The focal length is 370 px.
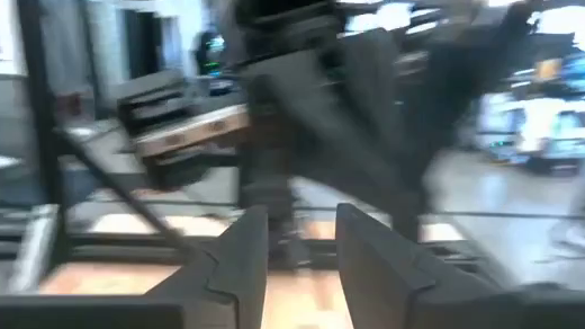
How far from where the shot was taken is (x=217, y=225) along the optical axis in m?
0.75

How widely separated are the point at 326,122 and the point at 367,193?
3.1 centimetres

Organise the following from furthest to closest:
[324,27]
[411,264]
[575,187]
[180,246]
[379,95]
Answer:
[575,187] → [180,246] → [324,27] → [379,95] → [411,264]

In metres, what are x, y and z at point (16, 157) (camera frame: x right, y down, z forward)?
(-1.428, -0.037, 1.790)

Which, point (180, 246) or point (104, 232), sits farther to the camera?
point (104, 232)

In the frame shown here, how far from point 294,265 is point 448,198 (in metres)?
2.98

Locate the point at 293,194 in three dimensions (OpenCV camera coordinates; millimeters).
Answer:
(0, 48, 595)

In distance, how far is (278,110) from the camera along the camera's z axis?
14.7 centimetres

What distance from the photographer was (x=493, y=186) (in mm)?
3600

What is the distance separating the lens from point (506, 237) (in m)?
2.66

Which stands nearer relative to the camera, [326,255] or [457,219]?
[326,255]

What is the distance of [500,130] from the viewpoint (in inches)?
174.63

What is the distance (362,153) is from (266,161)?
0.153 feet

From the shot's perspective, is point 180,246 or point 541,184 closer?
point 180,246

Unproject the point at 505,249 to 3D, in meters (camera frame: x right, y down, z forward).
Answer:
(1.405, 0.560, 2.494)

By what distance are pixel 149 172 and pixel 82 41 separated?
5.41 metres

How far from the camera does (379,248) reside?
78 millimetres

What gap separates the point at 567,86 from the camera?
404.7cm

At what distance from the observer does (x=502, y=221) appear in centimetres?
289.6

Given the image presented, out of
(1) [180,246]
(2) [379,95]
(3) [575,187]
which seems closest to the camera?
(2) [379,95]

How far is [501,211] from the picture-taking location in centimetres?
307.5

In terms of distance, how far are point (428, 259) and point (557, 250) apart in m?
3.04

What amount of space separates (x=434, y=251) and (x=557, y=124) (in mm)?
4372
